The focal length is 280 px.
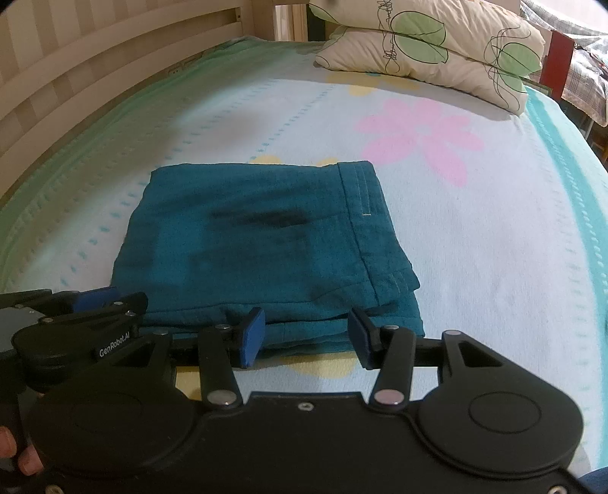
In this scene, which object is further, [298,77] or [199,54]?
[199,54]

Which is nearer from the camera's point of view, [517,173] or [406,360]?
[406,360]

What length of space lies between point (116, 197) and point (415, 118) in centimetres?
54.8

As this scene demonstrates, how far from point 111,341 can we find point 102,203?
15.16 inches

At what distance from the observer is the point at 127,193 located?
390mm

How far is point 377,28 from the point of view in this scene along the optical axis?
19.48 inches

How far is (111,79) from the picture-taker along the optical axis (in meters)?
0.521

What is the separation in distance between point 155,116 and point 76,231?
36.1 centimetres

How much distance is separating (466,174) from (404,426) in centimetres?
41.3

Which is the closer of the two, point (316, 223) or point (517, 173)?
point (316, 223)

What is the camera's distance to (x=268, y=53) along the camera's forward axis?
781 mm

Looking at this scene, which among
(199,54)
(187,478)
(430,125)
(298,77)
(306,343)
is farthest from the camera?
(199,54)

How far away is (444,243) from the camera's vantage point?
296mm

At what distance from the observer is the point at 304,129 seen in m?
0.447

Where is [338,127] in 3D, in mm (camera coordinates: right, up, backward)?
(55, 219, -446)

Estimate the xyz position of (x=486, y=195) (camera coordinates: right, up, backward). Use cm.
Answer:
(25.5, 8.6, -33.7)

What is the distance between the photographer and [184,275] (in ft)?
0.866

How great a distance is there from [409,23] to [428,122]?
0.887ft

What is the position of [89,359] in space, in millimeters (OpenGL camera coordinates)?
(-100, -48, -95)

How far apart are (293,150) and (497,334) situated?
0.367 meters

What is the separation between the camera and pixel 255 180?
0.302 meters

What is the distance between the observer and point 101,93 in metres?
0.512

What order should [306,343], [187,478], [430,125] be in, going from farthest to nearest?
[430,125] > [306,343] > [187,478]
